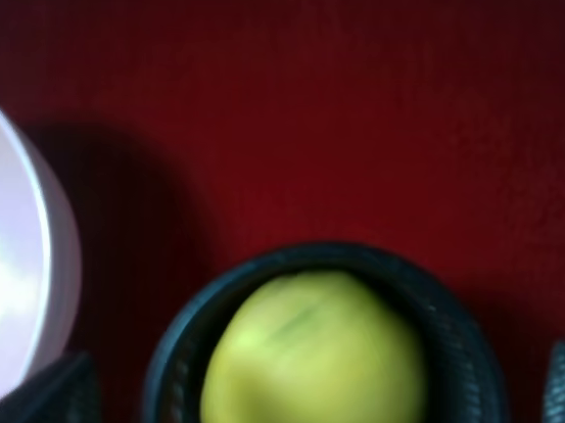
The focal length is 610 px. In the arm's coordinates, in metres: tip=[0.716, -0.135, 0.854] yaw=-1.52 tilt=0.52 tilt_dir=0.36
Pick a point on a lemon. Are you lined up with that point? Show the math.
Lemon: at (314, 386)
Where the gripper would land: (336, 374)
Error right in the image ≈ -0.005 m
Error up in the image ≈ -0.003 m
Image right, in the arm's axes = (cos(yaw), sin(yaw)) = (cos(-1.52), sin(-1.52)) = (0.051, -0.999)
Image up, in the arm's axes = (-sin(yaw), cos(yaw)) = (0.999, 0.051)
Move = error right · image right + error up · image up = -0.005 · (0.051, -0.999) + (-0.003) · (0.999, 0.051) = (-0.003, 0.005) m
New position = tip + move = (0.716, -0.135) + (-0.003, 0.005) = (0.713, -0.130) m
Length of the move = √((-0.003)² + 0.005²) = 0.006 m
Lined up (within 0.02 m)? 0.006 < 0.02, so yes
